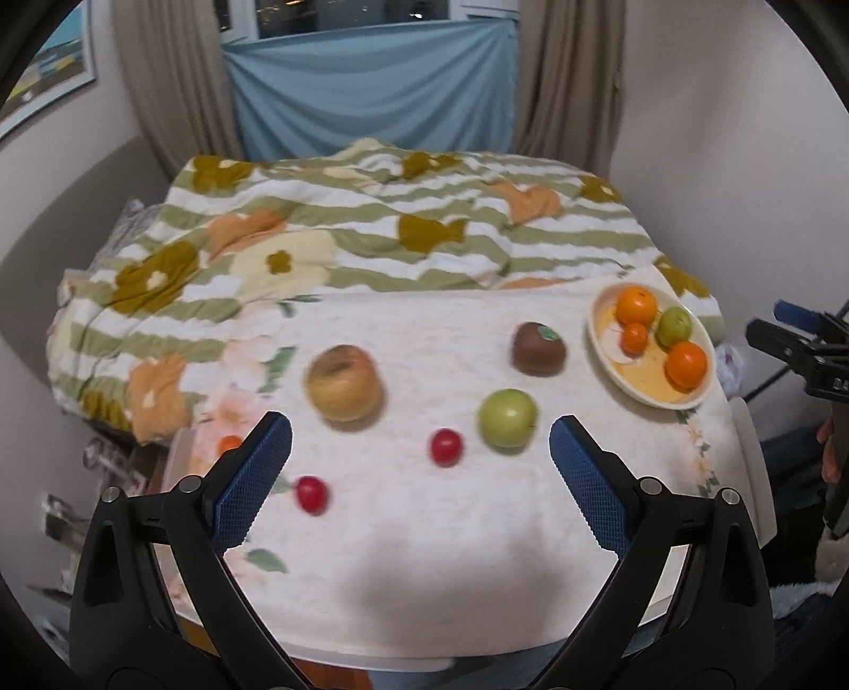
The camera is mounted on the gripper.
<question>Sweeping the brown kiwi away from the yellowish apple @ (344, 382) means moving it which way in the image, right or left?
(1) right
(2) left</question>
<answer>1</answer>
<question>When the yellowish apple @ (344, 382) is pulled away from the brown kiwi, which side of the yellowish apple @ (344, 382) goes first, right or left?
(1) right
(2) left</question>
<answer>2</answer>
